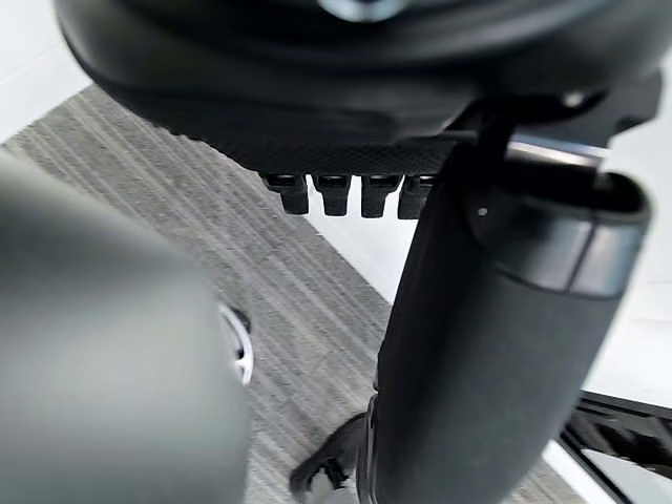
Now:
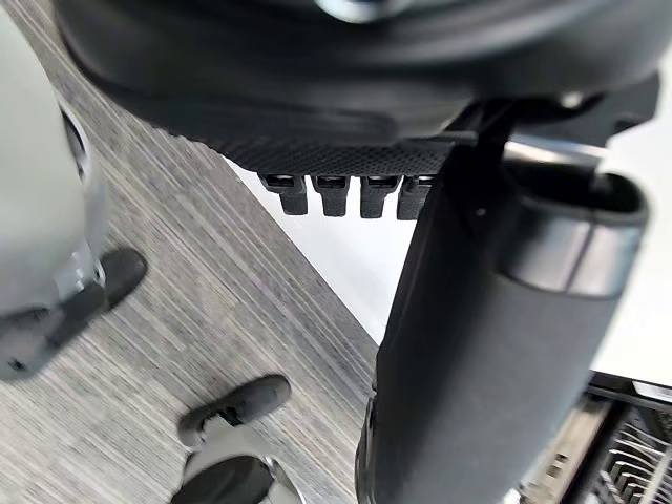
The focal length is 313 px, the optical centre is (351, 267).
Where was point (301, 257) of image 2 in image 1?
[384, 300]
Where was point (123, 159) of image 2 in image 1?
[223, 231]
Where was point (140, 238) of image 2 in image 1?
[241, 299]
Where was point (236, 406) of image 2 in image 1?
[336, 457]
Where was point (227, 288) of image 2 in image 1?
[318, 337]
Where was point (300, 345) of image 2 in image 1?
hidden
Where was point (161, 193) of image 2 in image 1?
[256, 257]
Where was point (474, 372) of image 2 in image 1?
on the gripper
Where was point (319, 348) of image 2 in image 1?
hidden
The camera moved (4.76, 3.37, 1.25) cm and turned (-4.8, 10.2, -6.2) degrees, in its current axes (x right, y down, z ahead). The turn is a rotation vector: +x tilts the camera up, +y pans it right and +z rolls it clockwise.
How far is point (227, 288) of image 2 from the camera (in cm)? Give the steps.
In image 1: (318, 337)
Lens distortion: small
Corrected for the turn = (318, 337) rotated by (4.8, -10.2, 6.2) degrees = (255, 305)
Parallax in x = 255 − 227 = 28 px
Pixels from centre = 255 − 351 = -96 px
Depth = (focal length × move right − pixels from centre × move ahead) / parallax = (313 × 4.76 − (-96) × 1.25) / 28 = (1489.88 − (-120)) / 28 = 1609.88 / 28 = 57.5 cm
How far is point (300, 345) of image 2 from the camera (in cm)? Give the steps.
In image 1: hidden, so can't triangulate
Estimated depth ≈ 62.8 cm
